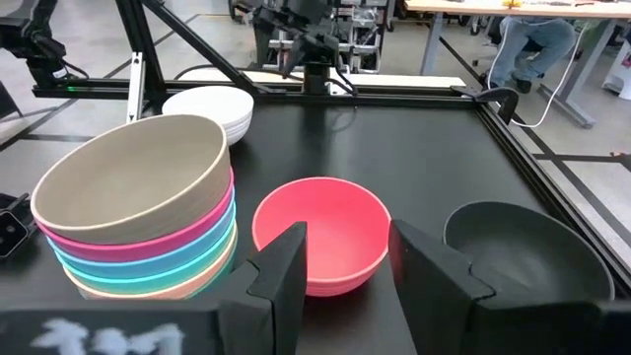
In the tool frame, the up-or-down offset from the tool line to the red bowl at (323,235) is 0.149 m down.
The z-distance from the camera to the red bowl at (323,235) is 0.395 m.
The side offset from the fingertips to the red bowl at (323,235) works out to 0.003 m left.
